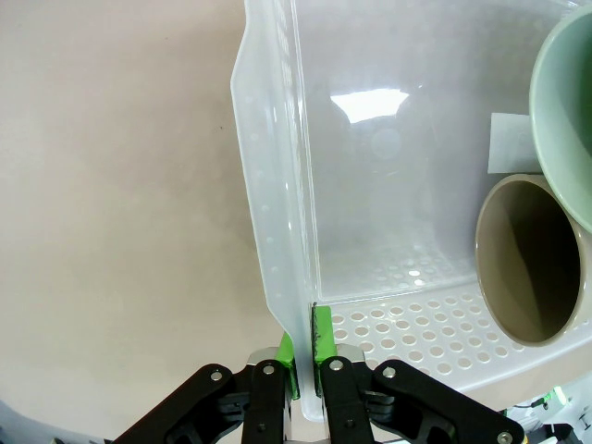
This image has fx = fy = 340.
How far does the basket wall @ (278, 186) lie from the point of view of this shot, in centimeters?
Approximately 9.0 centimeters
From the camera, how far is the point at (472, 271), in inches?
Approximately 7.8 inches
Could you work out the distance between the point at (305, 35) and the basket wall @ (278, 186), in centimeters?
Approximately 9.1 centimeters
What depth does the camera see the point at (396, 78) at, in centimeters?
Approximately 14.8 centimeters
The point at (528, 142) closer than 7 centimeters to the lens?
No
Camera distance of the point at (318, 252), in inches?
Approximately 7.4 inches
